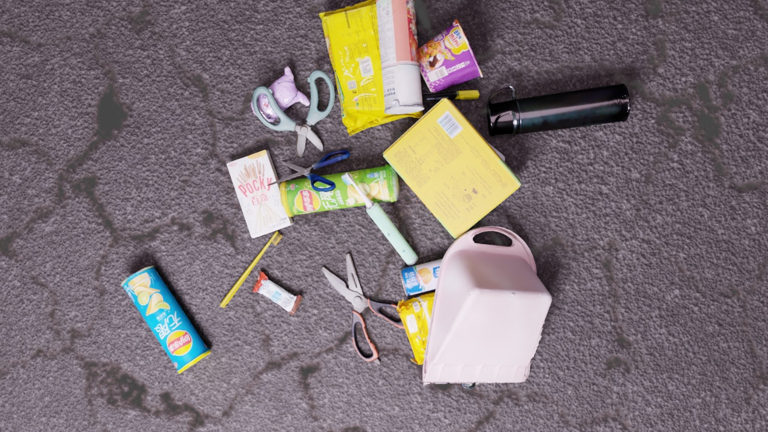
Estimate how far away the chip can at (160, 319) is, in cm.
108.8
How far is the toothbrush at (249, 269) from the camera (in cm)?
109.7
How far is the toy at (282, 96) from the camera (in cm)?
107.0
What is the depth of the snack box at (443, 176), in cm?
101.2
